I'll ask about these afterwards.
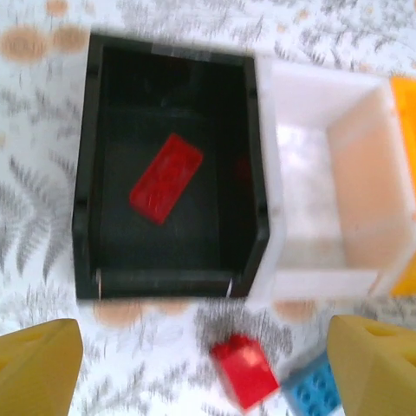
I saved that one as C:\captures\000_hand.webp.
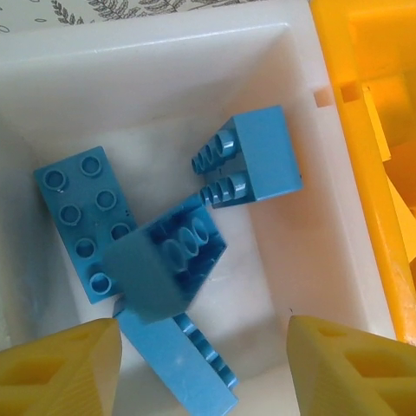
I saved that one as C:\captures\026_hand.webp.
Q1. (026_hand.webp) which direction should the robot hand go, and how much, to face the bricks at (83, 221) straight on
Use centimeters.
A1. left by 5.2, then up by 0.3

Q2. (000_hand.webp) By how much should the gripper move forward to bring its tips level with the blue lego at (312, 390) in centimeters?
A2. 9.8

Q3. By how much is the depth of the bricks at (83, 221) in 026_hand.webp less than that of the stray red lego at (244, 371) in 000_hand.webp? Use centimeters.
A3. 8.8

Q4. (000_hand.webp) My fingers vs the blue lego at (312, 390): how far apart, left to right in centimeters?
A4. right by 8.4

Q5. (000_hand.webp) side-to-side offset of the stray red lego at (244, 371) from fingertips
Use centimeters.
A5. right by 3.1

